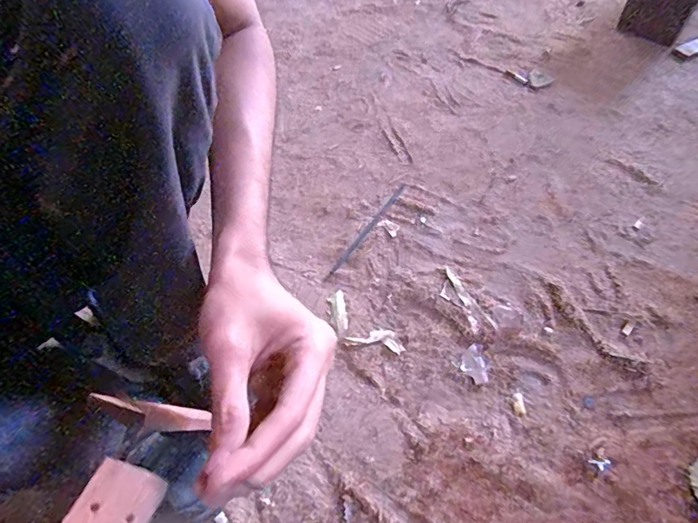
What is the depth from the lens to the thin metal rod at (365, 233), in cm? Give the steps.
Edges: (404, 184), (325, 280)
Real span across the line of sight ~ 19.1 cm
Apparent span = sqrt((404 - 325)**2 + (280 - 184)**2) = 124 px
Focal length ~ 410 px
Distance from the camera = focal length * real span / apparent span = 410 * 19.1 / 124 = 63.2 cm
